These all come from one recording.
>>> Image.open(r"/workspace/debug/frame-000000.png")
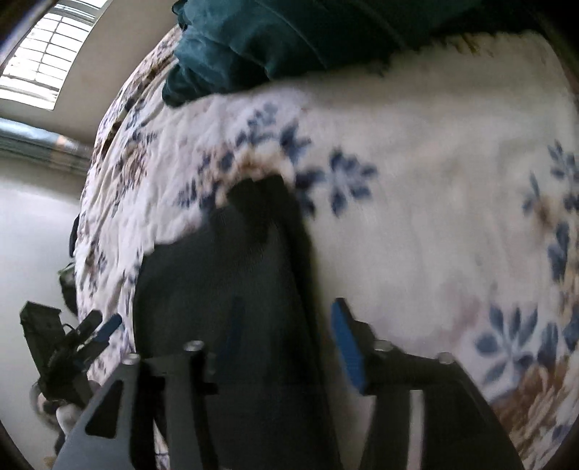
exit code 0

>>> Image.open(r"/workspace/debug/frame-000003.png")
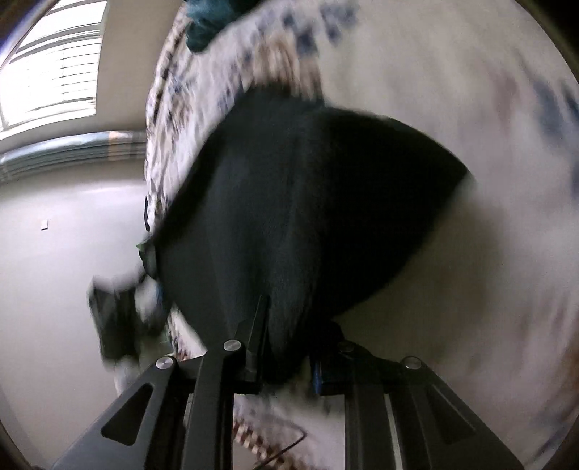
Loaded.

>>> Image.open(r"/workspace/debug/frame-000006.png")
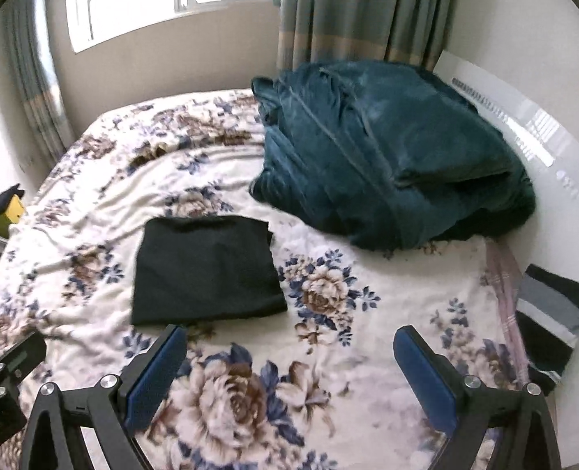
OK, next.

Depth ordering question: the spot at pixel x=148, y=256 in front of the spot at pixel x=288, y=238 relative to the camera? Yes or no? yes
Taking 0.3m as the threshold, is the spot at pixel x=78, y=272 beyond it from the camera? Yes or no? yes
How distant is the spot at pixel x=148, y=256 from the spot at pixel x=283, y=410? 0.364m
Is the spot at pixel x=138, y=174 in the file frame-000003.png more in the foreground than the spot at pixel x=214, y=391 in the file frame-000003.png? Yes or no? no
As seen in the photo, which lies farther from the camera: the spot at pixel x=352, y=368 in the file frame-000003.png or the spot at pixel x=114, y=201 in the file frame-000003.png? the spot at pixel x=114, y=201 in the file frame-000003.png
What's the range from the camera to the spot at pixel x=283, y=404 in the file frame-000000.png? 0.118m
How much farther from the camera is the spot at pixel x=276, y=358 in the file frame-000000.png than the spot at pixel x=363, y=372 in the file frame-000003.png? 0.072m
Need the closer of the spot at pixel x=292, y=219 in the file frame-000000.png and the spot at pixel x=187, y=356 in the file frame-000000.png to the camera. the spot at pixel x=187, y=356 in the file frame-000000.png
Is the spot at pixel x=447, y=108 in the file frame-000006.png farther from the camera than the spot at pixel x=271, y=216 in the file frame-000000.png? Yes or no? yes
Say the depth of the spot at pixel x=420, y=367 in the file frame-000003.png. 0.061m
